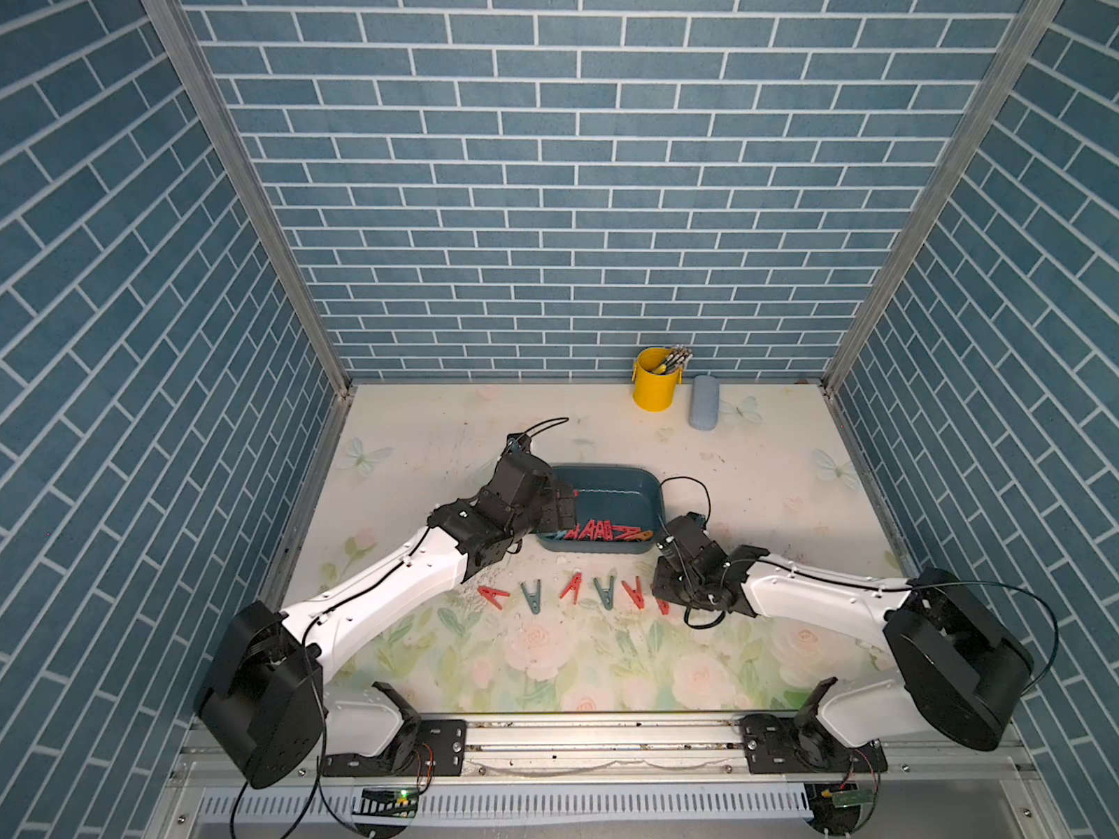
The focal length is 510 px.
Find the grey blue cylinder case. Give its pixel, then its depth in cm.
(704, 405), 116.4 cm
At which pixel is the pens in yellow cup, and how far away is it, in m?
(675, 359), 1.049 m
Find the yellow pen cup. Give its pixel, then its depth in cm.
(654, 389), 114.8 cm
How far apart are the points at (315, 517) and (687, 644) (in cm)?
73.4
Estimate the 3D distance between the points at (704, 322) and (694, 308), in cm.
4.2
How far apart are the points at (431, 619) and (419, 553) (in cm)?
40.1
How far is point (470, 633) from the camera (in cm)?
85.7
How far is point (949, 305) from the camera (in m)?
0.898
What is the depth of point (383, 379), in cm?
127.1
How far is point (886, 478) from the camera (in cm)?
107.5
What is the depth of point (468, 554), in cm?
55.7
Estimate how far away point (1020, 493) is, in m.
0.754
